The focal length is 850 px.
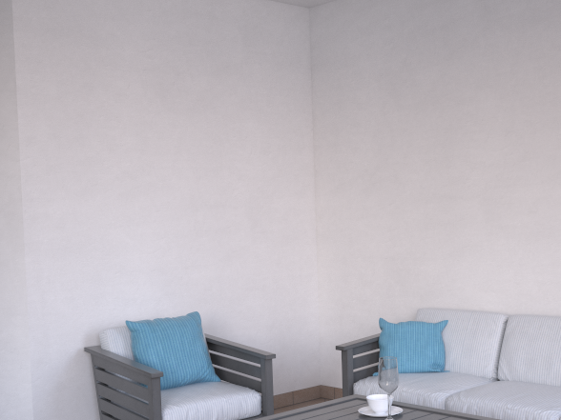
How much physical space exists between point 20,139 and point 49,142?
0.17m

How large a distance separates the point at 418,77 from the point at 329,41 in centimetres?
88

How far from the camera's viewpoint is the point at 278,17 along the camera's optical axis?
6.11m

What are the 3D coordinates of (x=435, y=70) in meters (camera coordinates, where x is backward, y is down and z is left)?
(-5.47, -0.89, -1.00)

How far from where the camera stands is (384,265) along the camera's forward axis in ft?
19.1

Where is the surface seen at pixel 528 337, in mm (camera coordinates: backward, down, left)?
(-4709, 721, -1398)

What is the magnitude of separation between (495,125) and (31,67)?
2.73 metres

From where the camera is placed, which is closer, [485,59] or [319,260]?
[485,59]

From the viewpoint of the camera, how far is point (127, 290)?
520 centimetres

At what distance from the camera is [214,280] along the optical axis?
5651mm

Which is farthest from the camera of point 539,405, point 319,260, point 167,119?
point 319,260

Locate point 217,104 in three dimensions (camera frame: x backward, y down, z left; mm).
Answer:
(-5714, -703, 422)

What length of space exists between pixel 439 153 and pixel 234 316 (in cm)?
175

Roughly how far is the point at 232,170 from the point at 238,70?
0.68 metres

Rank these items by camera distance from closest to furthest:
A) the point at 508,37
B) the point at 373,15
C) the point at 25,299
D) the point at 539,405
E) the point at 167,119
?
the point at 539,405, the point at 25,299, the point at 508,37, the point at 167,119, the point at 373,15

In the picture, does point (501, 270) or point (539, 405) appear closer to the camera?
point (539, 405)

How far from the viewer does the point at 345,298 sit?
609cm

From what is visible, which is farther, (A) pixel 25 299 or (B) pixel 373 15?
(B) pixel 373 15

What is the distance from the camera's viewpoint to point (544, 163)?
16.1 feet

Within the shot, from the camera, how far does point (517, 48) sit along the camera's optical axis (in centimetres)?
503

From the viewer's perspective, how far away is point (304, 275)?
20.4 ft

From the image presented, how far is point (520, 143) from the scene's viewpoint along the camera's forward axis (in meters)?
5.02

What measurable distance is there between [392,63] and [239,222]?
1489 mm
